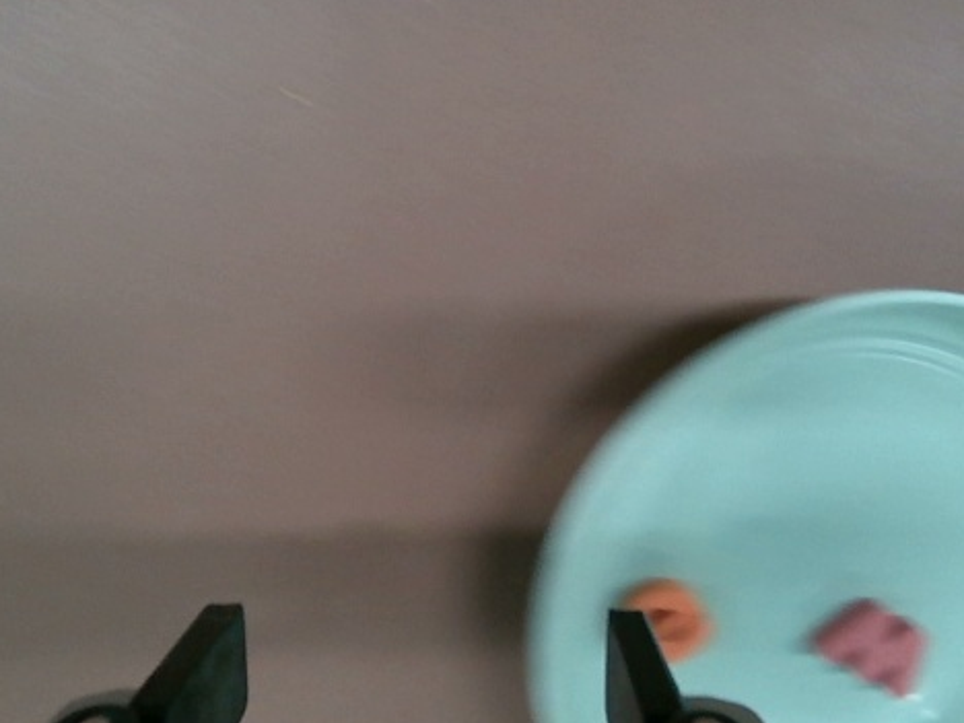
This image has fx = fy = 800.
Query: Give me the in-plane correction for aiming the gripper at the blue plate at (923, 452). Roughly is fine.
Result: 15 cm right, then 2 cm up.
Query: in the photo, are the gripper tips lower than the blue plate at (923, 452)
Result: Yes.
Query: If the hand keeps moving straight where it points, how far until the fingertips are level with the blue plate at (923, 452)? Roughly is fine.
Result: About 8 cm.
